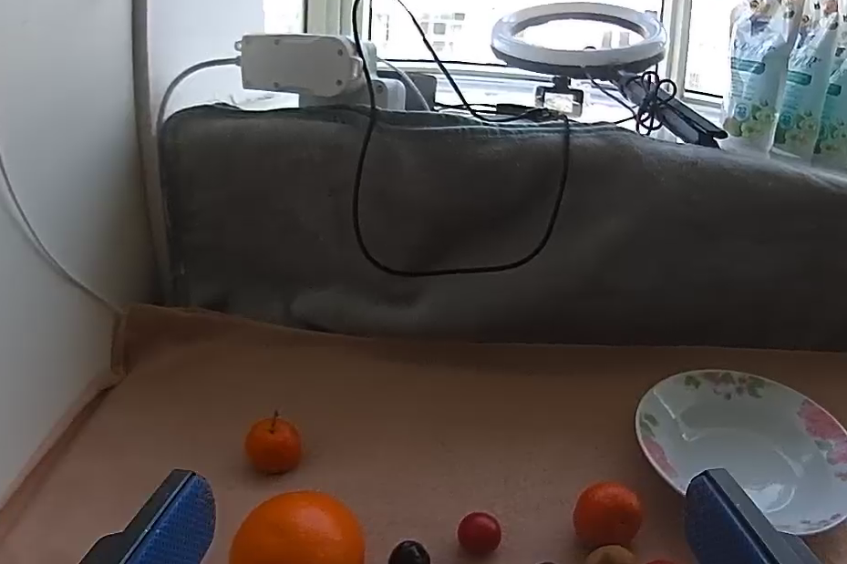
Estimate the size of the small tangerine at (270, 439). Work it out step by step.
Actual span ≈ 3.8 cm
Edge pixels: (260, 419), (286, 473)
Span in pixels = √((286 − 260)² + (473 − 419)²) = 60 px
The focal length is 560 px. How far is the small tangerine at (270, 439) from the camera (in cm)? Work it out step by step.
Distance = focal length × actual span / span in pixels = 560 × 3.8 / 60 = 35.5 cm
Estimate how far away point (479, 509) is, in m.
0.329
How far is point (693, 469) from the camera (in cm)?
34.9
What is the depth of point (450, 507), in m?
0.330
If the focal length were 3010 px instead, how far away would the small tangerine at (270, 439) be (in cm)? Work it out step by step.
Distance = focal length × actual span / span in pixels = 3010 × 3.8 / 60 = 190.6 cm
